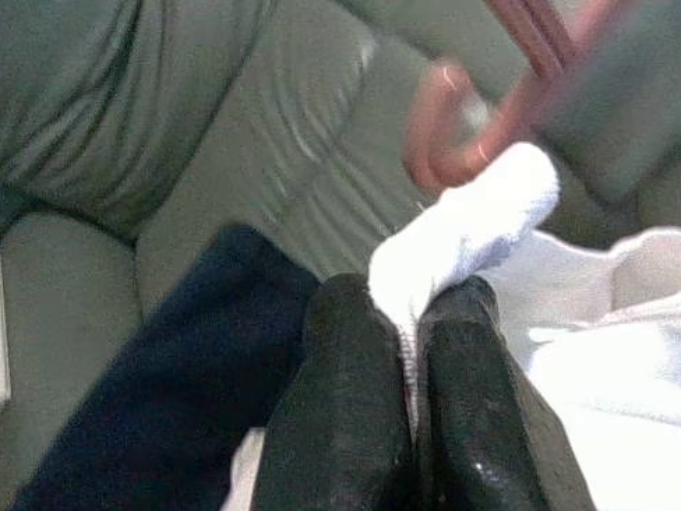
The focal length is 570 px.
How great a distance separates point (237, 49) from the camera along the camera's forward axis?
0.848m

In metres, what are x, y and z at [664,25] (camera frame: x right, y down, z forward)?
(0.273, -0.193, 0.467)

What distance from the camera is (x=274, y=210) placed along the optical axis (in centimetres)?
70.7

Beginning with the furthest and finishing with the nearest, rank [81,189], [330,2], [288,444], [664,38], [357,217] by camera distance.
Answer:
[81,189] → [330,2] → [357,217] → [664,38] → [288,444]

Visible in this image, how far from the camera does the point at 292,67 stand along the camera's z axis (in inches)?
29.39

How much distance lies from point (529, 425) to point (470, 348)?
0.037 ft

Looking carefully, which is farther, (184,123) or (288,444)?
(184,123)

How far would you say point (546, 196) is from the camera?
93 millimetres

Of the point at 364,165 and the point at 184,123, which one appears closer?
the point at 364,165

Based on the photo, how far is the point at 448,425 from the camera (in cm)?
6.1

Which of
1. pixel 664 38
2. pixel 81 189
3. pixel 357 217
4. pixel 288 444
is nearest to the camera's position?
pixel 288 444

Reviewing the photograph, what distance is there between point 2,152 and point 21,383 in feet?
1.143

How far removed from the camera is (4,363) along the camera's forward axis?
2.666 feet

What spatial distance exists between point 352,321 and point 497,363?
0.019m

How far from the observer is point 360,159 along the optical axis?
0.595 m

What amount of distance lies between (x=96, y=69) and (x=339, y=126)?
0.402m

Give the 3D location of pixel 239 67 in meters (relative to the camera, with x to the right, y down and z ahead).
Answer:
(-0.151, -0.282, 0.855)

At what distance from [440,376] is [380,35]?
0.638 m

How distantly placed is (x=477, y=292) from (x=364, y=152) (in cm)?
52.5

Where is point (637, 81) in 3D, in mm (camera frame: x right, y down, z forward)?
(261, -153, 489)

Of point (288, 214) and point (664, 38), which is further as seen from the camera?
point (288, 214)

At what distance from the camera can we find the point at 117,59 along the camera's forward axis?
82.1cm

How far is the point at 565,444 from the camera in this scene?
6.4cm
